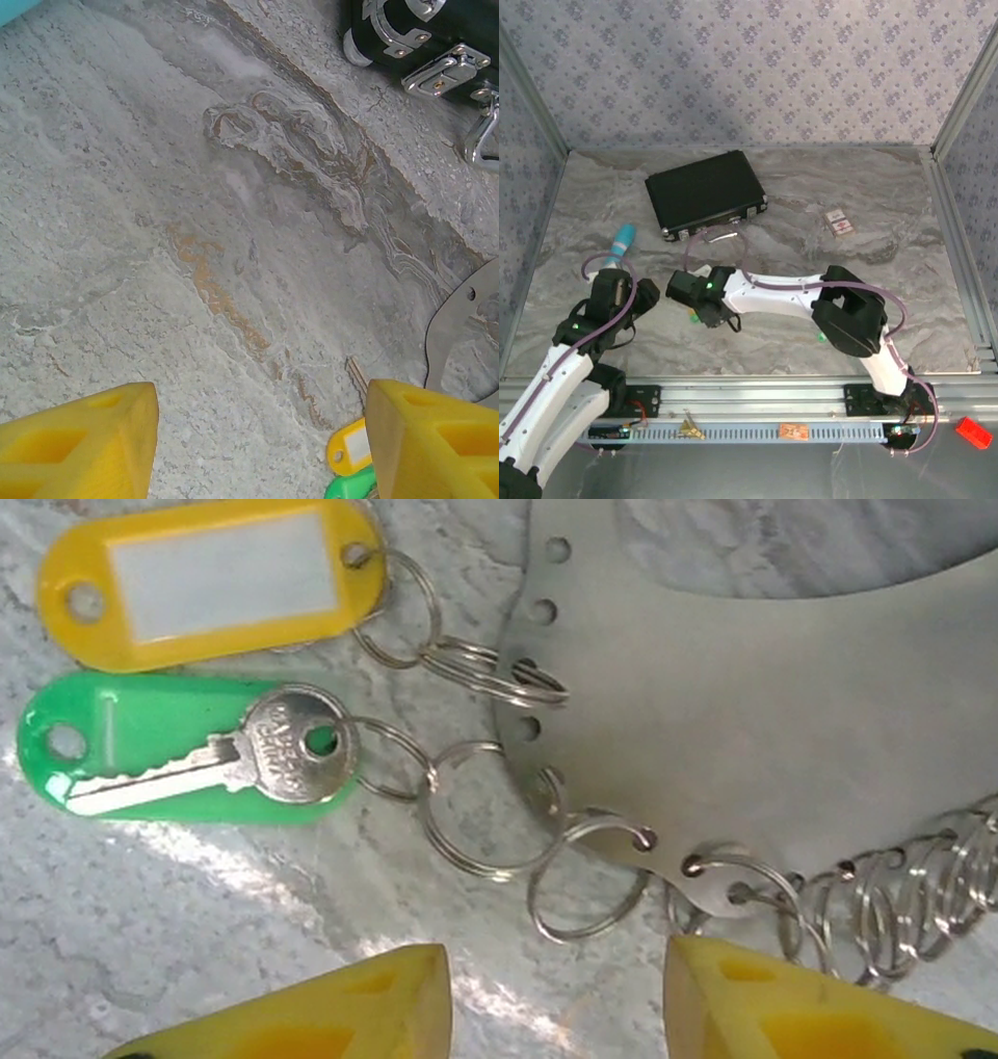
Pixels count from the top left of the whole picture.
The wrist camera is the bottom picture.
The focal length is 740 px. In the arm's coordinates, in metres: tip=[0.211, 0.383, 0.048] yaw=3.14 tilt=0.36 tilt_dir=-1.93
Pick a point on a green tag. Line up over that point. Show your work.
Green tag: at (155, 722)
Going straight down, the gripper lands at: (535, 888)
Gap right in the picture ≈ -0.056 m
Gap up in the picture ≈ 0.031 m
Picture right, in the arm's axes = (cos(yaw), sin(yaw)) = (cos(3.14), sin(3.14)) = (-1.000, 0.002)
Picture up, in the arm's axes = (-sin(yaw), cos(yaw)) = (-0.002, -1.000)
Move = gap right · picture right + gap up · picture up = -0.056 · (-1.000, 0.002) + 0.031 · (-0.002, -1.000) = (0.056, -0.031) m
New position = tip + move = (0.211, 0.383) + (0.056, -0.031) = (0.267, 0.352) m
Length of the move = √(0.056² + (-0.031)²) = 0.064 m
Lined up before the move (within 0.02 m)? 0.064 ≥ 0.02, so no
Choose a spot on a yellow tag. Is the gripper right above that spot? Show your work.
Yellow tag: at (208, 583)
Going straight down, the gripper lands at: (535, 888)
Gap right in the picture ≈ -0.046 m
Gap up in the picture ≈ 0.051 m
Picture right, in the arm's axes = (cos(yaw), sin(yaw)) = (cos(3.14), sin(3.14)) = (-1.000, 0.002)
Picture up, in the arm's axes = (-sin(yaw), cos(yaw)) = (-0.002, -1.000)
Move = gap right · picture right + gap up · picture up = -0.046 · (-1.000, 0.002) + 0.051 · (-0.002, -1.000) = (0.046, -0.051) m
New position = tip + move = (0.211, 0.383) + (0.046, -0.051) = (0.257, 0.332) m
Length of the move = √(0.046² + (-0.051)²) = 0.069 m
Lined up (within 0.02 m)? 0.069 ≥ 0.02, so no
